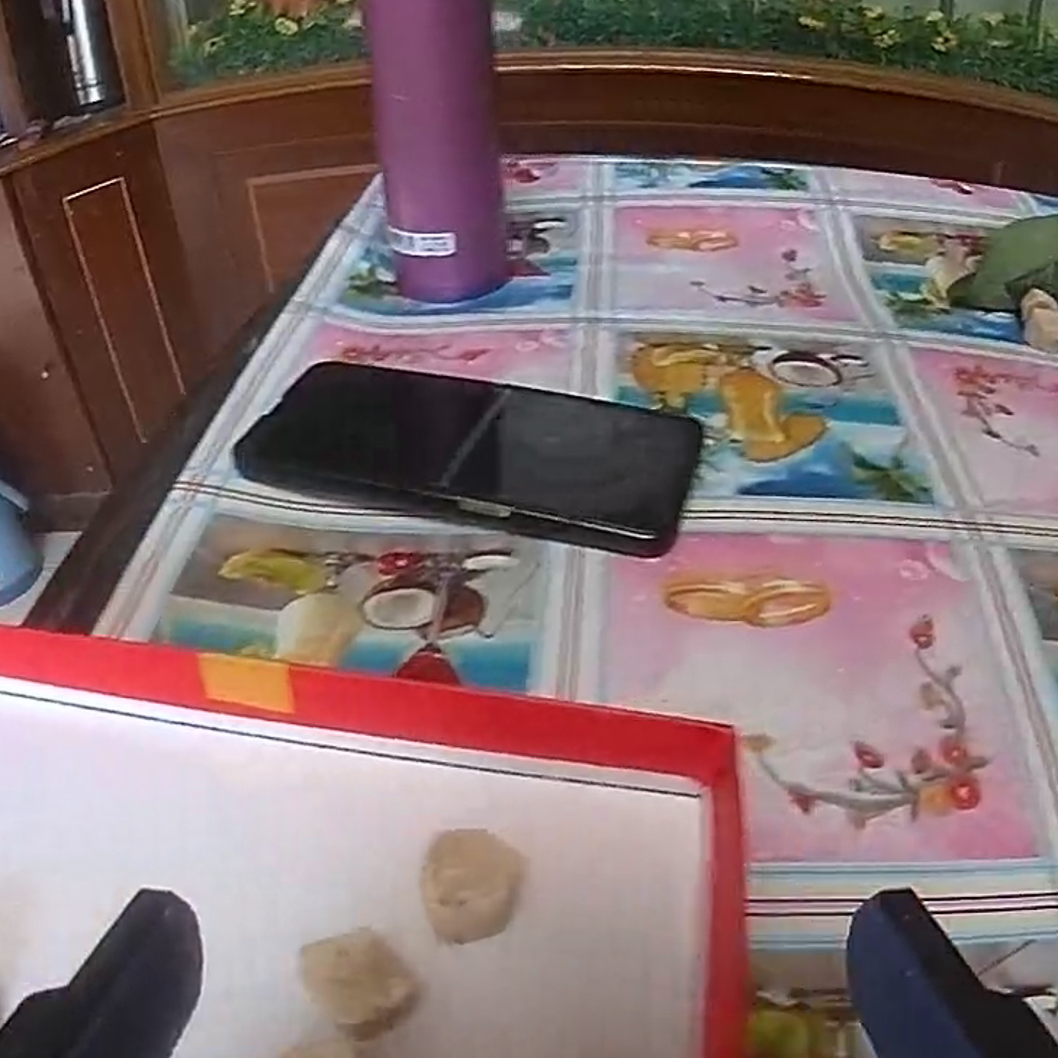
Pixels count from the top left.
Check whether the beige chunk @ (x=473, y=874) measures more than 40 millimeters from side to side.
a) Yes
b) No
b) No
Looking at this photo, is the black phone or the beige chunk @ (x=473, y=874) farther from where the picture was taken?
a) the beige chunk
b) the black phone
b) the black phone
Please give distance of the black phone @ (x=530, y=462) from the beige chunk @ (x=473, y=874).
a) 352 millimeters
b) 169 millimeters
b) 169 millimeters
